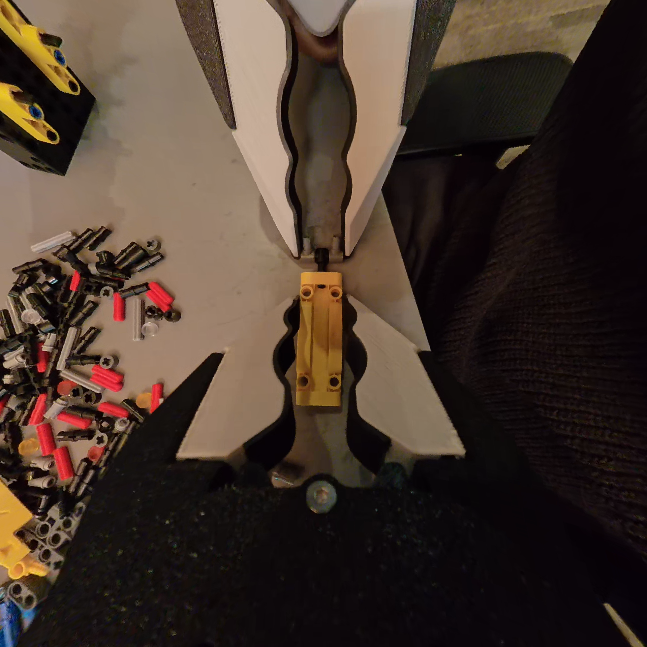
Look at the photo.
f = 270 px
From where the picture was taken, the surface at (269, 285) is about 15.9 cm away.
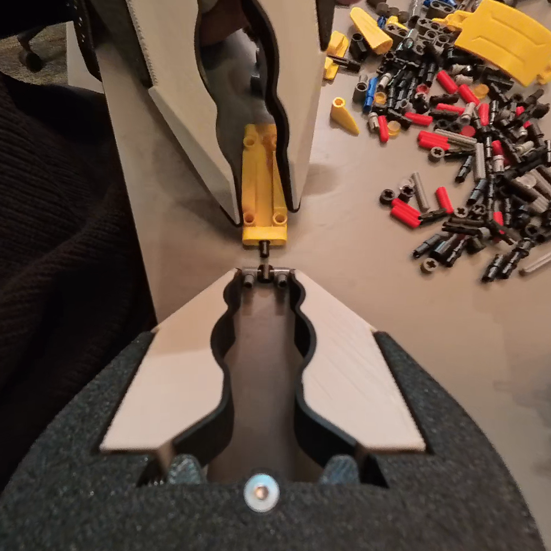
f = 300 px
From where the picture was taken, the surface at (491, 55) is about 19.5 cm away.
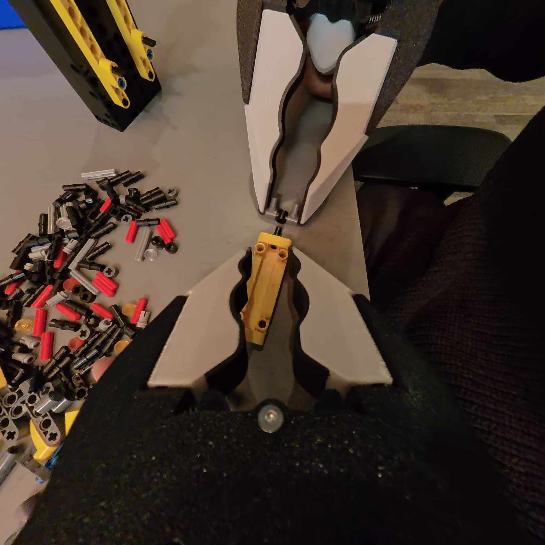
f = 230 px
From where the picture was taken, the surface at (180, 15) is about 22.8 cm away.
